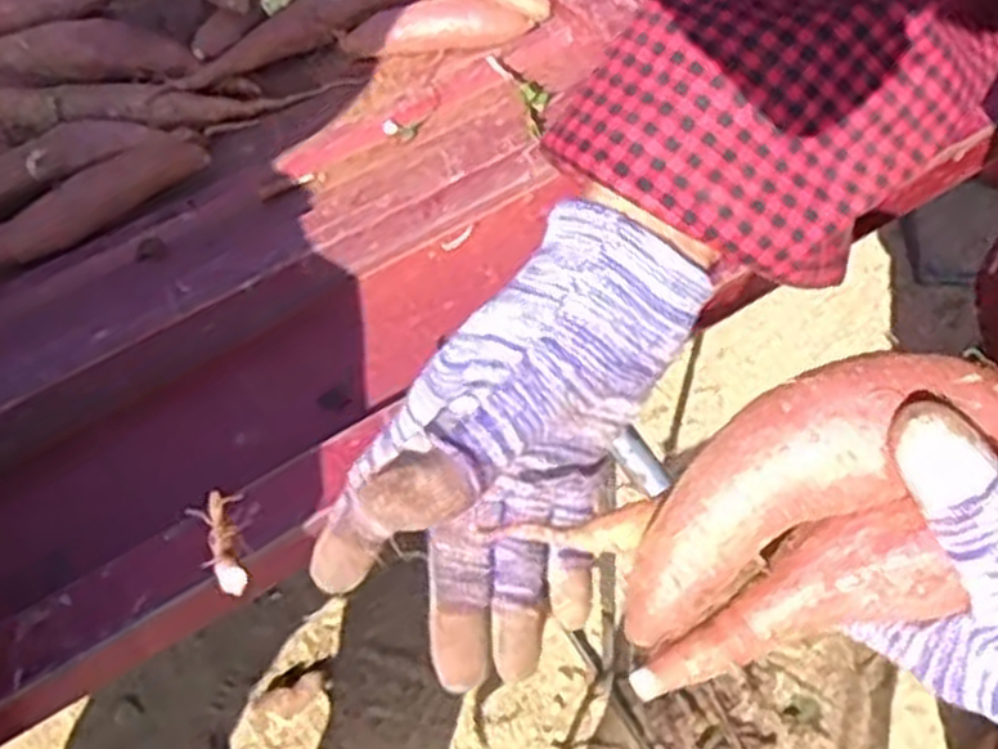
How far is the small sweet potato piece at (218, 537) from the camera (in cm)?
36.4
